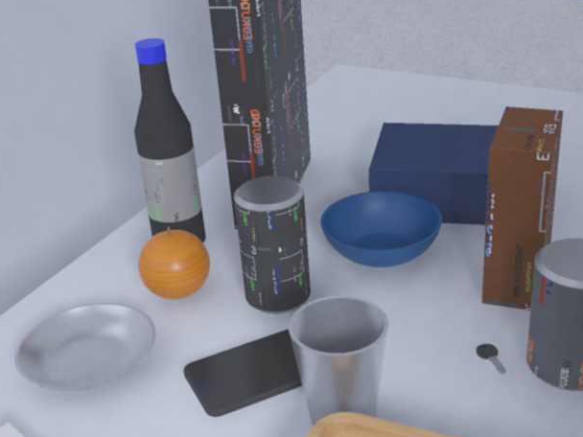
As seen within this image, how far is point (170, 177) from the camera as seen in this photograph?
3.005 ft

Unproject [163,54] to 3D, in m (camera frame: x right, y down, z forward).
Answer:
(-0.129, -0.165, 0.873)

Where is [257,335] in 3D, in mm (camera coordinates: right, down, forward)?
(-32, 111, 821)

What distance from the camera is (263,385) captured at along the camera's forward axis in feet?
2.444

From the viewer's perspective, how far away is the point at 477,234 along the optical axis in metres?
0.954

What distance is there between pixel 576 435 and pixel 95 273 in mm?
518

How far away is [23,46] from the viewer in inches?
46.31

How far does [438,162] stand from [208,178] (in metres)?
0.310

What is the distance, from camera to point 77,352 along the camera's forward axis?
0.811m

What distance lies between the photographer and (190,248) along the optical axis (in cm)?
85.4

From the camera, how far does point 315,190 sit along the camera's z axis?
1071 mm

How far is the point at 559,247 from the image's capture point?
28.16 inches

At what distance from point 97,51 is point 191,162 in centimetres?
46.4

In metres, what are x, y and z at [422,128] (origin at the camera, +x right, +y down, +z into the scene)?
(0.159, -0.109, 1.051)

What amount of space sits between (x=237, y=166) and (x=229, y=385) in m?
0.291

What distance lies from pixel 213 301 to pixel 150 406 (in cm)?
15.9

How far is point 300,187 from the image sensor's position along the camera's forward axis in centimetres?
81.8
